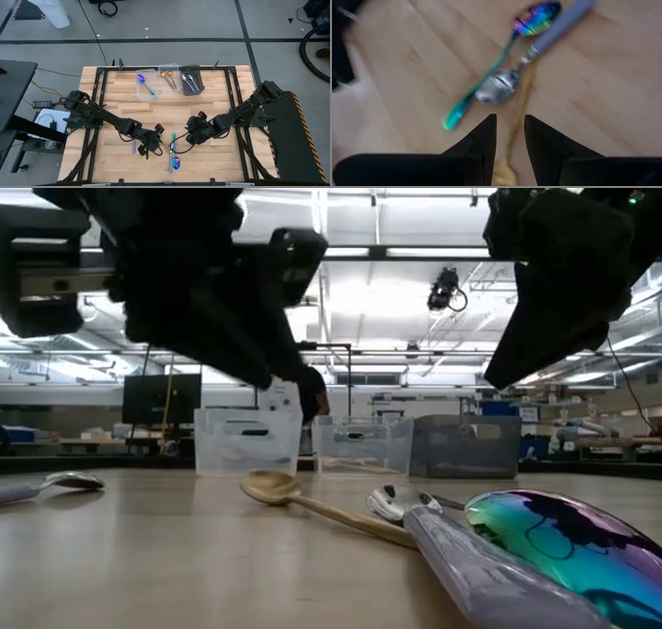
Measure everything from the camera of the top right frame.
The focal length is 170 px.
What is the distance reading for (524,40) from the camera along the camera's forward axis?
7.99 inches

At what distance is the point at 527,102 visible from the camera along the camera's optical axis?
181mm

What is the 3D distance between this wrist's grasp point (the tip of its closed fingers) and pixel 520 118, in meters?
0.071

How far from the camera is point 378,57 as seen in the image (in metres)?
0.302

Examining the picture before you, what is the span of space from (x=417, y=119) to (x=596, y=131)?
0.712 ft

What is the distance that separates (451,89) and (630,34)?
0.209 metres

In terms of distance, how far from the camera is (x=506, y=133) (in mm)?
180

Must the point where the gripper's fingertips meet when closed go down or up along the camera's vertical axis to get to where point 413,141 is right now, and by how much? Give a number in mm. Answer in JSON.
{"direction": "down", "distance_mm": 43}

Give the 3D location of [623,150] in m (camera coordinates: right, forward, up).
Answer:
(0.106, 0.140, -0.047)

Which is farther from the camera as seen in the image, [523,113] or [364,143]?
[364,143]

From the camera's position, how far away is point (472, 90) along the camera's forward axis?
7.90 inches

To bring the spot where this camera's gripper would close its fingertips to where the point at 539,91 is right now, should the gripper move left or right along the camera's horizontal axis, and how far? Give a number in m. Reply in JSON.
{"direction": "right", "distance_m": 0.035}

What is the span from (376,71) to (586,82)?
33.0 centimetres

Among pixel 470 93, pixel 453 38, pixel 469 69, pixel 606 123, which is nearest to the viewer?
pixel 606 123

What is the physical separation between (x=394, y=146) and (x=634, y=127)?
11.12 inches

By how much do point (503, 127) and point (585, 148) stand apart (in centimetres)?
12.4

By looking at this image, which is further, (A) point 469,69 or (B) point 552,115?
(A) point 469,69

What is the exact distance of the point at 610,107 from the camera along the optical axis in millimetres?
152

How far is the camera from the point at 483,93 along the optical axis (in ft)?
0.611

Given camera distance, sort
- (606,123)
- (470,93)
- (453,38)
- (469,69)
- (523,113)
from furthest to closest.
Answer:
(453,38)
(469,69)
(470,93)
(523,113)
(606,123)

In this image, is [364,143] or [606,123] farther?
[364,143]

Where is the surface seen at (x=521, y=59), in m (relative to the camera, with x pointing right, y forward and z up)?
(0.027, 0.197, 0.042)

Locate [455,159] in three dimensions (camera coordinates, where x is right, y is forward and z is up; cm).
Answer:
(-0.9, 3.5, -1.4)

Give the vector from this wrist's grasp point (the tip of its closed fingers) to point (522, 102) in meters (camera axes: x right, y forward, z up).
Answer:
(0.016, 0.073, 0.010)

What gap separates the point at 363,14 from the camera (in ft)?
1.195

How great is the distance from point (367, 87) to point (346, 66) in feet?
0.534

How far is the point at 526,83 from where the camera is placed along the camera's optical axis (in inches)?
7.33
